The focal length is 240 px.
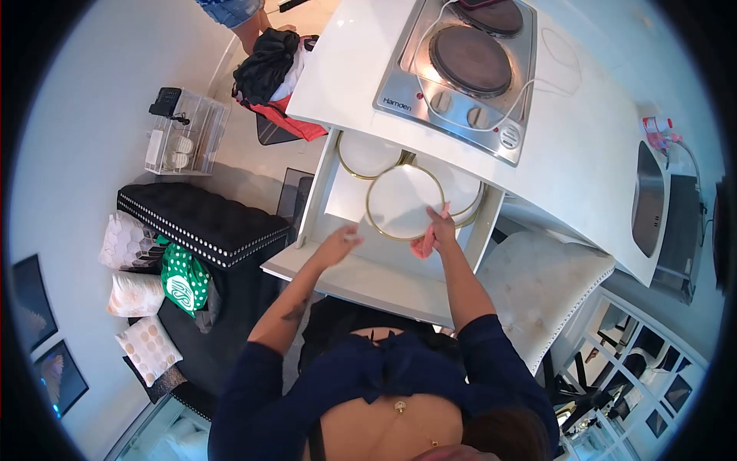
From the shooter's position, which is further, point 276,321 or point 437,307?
point 437,307

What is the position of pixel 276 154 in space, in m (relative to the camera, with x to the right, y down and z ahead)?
(-0.544, -0.475, 1.228)

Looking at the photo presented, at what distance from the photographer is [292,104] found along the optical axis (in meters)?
0.38

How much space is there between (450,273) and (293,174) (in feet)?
3.43

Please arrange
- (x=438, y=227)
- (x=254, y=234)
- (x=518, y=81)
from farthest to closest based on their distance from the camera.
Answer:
(x=254, y=234) → (x=438, y=227) → (x=518, y=81)

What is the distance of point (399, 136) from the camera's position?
387 millimetres

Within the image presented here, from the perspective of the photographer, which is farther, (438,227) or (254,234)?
(254,234)

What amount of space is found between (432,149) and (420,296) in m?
0.39

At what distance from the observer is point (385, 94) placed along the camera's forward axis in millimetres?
359

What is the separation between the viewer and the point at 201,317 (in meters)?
0.82

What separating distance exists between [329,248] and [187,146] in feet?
3.56

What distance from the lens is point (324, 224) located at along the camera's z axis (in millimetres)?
798

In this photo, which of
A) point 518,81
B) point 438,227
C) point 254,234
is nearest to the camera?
point 518,81

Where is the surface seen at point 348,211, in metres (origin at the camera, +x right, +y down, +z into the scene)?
(-0.076, -0.085, 0.805)

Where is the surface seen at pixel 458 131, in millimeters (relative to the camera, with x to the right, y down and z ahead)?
(152, -183, 361)

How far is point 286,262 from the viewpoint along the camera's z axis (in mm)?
590

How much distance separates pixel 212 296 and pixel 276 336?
653 millimetres

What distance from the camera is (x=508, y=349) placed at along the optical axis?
286 millimetres

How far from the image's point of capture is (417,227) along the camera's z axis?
60.6cm

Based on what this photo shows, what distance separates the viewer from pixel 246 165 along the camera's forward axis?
1254mm

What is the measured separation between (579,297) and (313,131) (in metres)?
1.30

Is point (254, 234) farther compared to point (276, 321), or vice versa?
point (254, 234)

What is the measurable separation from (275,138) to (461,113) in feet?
3.80
